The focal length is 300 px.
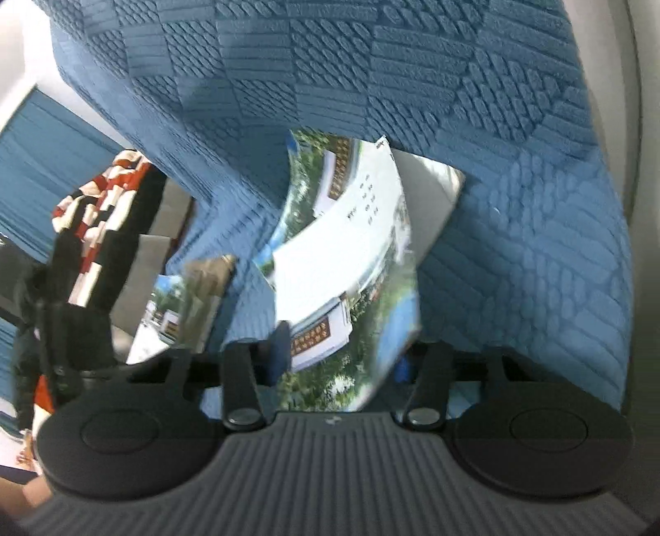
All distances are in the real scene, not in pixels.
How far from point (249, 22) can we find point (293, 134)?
0.447 feet

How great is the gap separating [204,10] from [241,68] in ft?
0.213

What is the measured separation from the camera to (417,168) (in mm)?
213

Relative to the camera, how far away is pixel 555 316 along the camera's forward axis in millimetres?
120

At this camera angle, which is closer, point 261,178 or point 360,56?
point 360,56

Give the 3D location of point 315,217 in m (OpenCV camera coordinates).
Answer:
(-0.017, -0.034, 0.275)

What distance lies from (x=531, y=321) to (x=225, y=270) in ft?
1.027

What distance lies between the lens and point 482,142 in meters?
0.183

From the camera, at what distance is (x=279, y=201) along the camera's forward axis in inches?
13.49

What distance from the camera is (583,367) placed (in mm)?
100

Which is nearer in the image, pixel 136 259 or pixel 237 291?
pixel 237 291

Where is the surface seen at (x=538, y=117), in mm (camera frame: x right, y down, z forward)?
(129, -87, 150)

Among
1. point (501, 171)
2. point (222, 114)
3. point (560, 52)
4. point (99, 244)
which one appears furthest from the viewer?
point (99, 244)

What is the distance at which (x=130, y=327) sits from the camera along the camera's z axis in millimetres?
531

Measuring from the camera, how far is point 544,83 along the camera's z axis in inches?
5.08

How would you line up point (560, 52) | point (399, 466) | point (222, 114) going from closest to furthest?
1. point (399, 466)
2. point (560, 52)
3. point (222, 114)

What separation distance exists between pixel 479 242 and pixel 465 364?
0.111 metres

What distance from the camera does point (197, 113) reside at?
26.8 centimetres

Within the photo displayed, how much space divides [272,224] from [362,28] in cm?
22.6

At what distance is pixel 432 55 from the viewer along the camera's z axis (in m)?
0.156

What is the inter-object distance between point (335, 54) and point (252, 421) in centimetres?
22.3

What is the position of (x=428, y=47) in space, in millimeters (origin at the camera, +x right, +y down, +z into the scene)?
(57, -128, 153)

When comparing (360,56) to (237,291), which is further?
(237,291)
